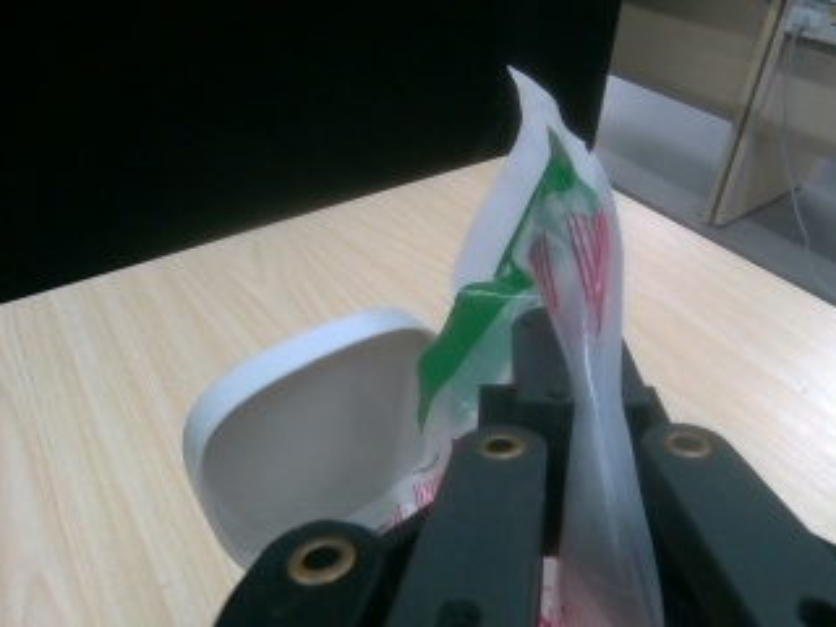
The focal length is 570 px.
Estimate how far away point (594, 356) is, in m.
0.085
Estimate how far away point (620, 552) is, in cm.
6.8
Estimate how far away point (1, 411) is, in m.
0.332
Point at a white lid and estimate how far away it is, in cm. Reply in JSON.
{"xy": [301, 429], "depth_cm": 14.5}
